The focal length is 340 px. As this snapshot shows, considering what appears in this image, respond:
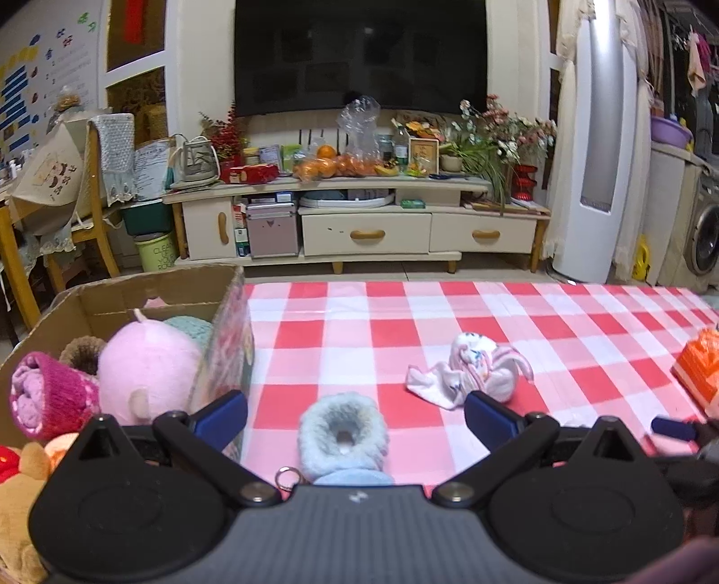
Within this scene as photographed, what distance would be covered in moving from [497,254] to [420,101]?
2.449 feet

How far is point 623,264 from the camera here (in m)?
1.111

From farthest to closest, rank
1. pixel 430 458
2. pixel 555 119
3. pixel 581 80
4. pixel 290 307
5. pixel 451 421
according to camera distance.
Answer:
pixel 555 119, pixel 581 80, pixel 290 307, pixel 451 421, pixel 430 458

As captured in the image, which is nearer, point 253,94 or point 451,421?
point 451,421

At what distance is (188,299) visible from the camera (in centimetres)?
27.1

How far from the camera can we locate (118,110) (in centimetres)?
106.9

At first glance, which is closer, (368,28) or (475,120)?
(368,28)

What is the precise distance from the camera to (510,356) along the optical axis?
0.776 feet

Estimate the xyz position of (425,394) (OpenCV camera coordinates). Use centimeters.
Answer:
(5.4, 6.3, 25.6)

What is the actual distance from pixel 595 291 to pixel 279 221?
1.024m

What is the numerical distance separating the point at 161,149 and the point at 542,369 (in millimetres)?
1576

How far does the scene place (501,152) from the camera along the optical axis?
114.1cm

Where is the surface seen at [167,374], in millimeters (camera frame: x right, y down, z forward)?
(-93, 30, 143)

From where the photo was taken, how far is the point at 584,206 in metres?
1.080

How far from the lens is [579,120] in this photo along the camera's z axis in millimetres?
930

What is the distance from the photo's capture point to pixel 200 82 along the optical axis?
3.511 feet

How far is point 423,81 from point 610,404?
4.401 ft

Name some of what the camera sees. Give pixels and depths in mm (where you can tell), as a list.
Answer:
- pink plush (146, 373): 138 mm
- cardboard box (180, 288): 266 mm
- rolled magenta knit (50, 395)
- TV cabinet (360, 225): 1184 mm
- light blue fuzzy slipper (344, 438): 211 mm
